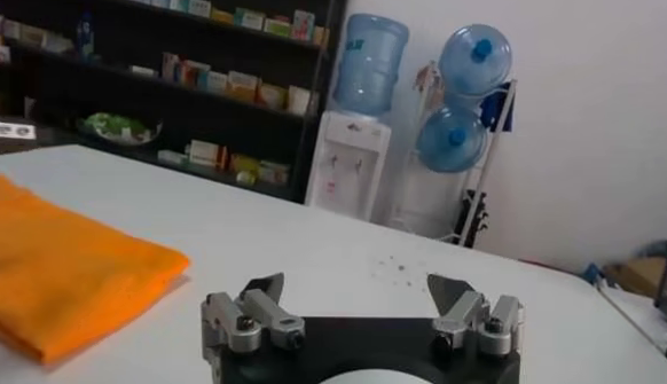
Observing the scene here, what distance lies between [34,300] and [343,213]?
1439mm

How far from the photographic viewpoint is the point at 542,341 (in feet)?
1.446

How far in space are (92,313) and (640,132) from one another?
226.8 centimetres

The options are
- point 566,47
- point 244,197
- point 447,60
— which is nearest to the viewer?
point 244,197

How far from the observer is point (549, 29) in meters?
1.715

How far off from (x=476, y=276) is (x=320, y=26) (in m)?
1.523

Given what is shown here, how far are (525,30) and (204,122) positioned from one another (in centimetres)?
165.4

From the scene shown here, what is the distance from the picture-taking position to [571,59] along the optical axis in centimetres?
173.5

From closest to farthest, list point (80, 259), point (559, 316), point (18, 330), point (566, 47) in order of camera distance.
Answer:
1. point (18, 330)
2. point (80, 259)
3. point (559, 316)
4. point (566, 47)

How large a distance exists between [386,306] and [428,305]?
0.193ft

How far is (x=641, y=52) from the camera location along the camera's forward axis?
1688 millimetres

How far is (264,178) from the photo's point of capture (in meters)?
1.937

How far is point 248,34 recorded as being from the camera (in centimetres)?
186.8

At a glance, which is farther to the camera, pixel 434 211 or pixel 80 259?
pixel 434 211

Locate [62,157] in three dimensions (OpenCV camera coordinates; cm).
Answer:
(-47.9, -6.1, 66.5)

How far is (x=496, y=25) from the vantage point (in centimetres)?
174.1

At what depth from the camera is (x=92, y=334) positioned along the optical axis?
0.299 meters

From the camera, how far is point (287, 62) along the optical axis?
1.880m

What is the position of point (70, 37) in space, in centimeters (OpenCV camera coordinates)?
(-138.6, -81.5, 198.2)

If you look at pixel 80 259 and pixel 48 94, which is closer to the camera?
pixel 80 259

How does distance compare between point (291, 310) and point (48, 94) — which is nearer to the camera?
point (291, 310)

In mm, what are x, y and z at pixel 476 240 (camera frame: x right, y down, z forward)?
(779, 262, 2032)

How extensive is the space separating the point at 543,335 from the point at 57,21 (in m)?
2.536
